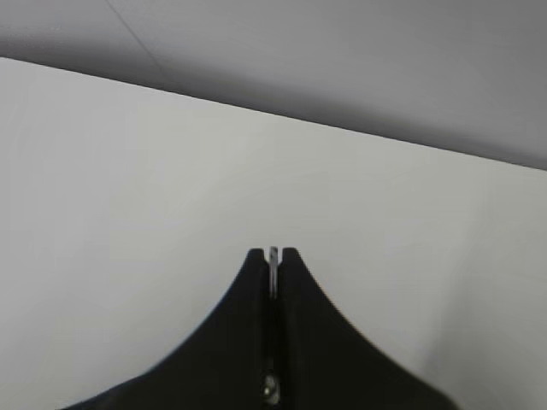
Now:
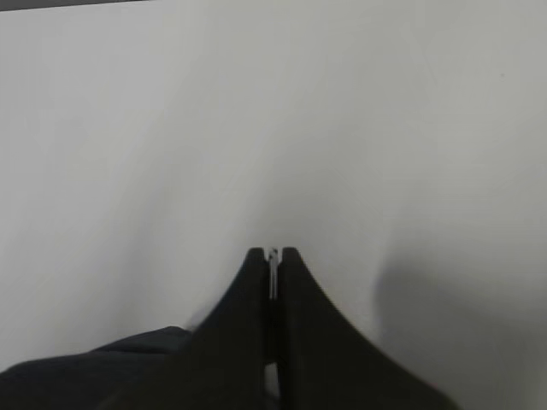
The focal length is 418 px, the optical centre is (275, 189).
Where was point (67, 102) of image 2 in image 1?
[130, 171]
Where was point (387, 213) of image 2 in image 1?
[391, 308]
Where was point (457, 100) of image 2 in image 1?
[446, 235]
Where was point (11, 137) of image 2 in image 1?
[70, 190]
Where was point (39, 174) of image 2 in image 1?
[94, 226]
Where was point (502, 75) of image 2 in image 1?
[477, 224]
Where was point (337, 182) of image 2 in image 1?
[354, 278]
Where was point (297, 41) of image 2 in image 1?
[333, 166]
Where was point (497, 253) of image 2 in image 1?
[466, 349]
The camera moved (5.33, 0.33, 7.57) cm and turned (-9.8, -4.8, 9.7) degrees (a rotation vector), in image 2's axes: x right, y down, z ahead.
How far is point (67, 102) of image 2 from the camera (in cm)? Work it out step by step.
In image 1: (130, 171)
Lens distortion: small
Without the rotation = (130, 171) rotated by (9.8, 4.8, -9.7) degrees = (159, 122)
Shift in x = 159 - 67 = 92 px
Pixels from centre = 159 - 275 = -116 px
Depth = (focal length · move right - pixels from centre · move ahead) / shift = (418 · 5.33 - (-116) · 7.57) / 92 = (2227.94 - (-878.12)) / 92 = 3106.06 / 92 = 33.8 cm
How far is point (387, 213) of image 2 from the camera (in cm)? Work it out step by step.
In image 1: (391, 308)
Lens distortion: small
Without the rotation = (391, 308) rotated by (9.8, 4.8, -9.7) degrees = (438, 212)
Shift in x = 438 - 387 = 51 px
Pixels from centre = 438 - 275 = 163 px
Depth = (focal length · move right - pixels from centre · move ahead) / shift = (418 · 5.33 - 163 · 7.57) / 51 = (2227.94 - 1233.91) / 51 = 994.03 / 51 = 19.5 cm
